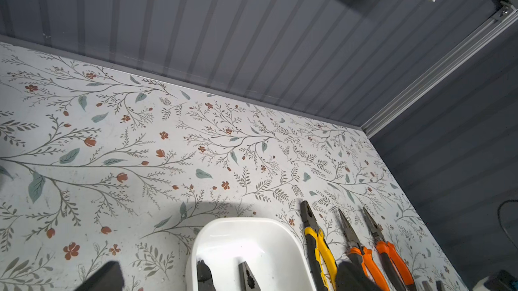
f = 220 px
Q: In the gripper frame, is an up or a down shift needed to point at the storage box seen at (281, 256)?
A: Down
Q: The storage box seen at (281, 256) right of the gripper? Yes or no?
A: Yes
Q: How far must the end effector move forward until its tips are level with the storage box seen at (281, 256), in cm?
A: 16.7 cm
